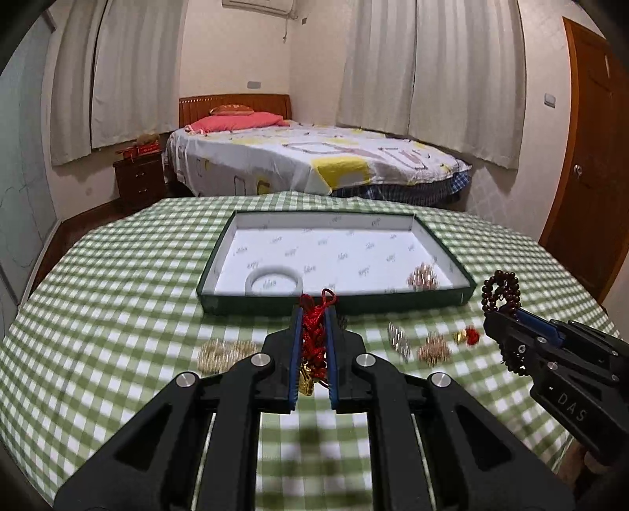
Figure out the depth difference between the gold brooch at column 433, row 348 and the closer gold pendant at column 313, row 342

0.102 meters

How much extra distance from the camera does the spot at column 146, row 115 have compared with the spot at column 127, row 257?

1.256 meters

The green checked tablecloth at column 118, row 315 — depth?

0.220 meters

